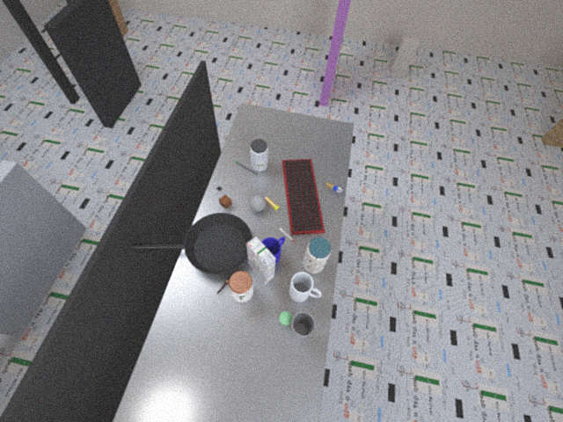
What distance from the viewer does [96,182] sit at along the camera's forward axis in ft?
7.049

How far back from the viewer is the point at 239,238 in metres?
1.145

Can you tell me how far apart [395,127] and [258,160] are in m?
1.765

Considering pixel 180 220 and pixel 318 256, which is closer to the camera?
pixel 318 256

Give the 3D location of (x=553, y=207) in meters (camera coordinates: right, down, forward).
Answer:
(1.973, -0.022, 2.238)

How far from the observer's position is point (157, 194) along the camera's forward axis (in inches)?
46.59

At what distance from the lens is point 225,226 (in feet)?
3.832

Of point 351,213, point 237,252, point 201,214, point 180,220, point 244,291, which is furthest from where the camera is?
point 351,213

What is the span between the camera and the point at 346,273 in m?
1.903

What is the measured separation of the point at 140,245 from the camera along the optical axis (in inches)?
40.94

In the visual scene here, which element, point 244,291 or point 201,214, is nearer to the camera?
point 244,291

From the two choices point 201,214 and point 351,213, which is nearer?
point 201,214

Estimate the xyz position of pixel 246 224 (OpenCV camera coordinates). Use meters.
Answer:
(-0.127, 0.050, 1.130)

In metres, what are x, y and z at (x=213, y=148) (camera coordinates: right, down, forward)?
(-0.382, -0.352, 1.730)

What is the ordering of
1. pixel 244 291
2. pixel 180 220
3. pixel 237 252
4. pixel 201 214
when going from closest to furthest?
pixel 244 291 → pixel 237 252 → pixel 201 214 → pixel 180 220

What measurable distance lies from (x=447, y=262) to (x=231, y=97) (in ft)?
6.889

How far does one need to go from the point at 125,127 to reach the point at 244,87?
1052 mm

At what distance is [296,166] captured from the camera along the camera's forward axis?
1.315 meters

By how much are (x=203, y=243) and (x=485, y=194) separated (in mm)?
2126

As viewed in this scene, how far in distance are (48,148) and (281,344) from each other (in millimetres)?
2334

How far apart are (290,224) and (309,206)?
0.113 metres

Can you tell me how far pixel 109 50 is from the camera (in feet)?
7.241

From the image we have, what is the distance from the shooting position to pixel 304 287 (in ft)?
3.494
